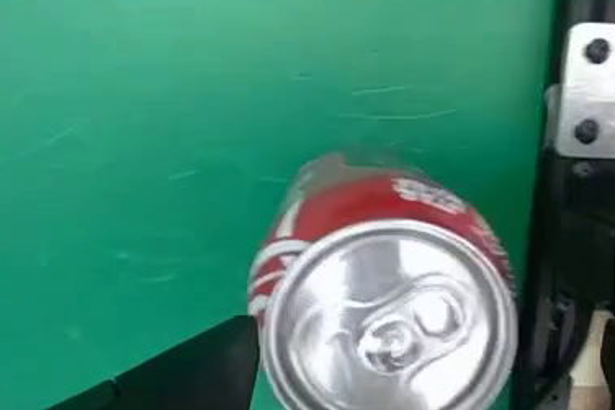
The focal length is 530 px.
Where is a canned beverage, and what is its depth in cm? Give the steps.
Location: (383, 309)
Edges: (262, 248), (505, 375)
Apparent size = √((505 − 262)² + (375 − 248)²) = 274 px
Actual size ≈ 6.2 cm
Depth = focal length × actual size / apparent size = 530 × 6.2 / 274 = 12.0 cm
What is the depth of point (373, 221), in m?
0.111
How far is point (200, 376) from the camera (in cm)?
7.9
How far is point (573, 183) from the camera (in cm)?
19.7
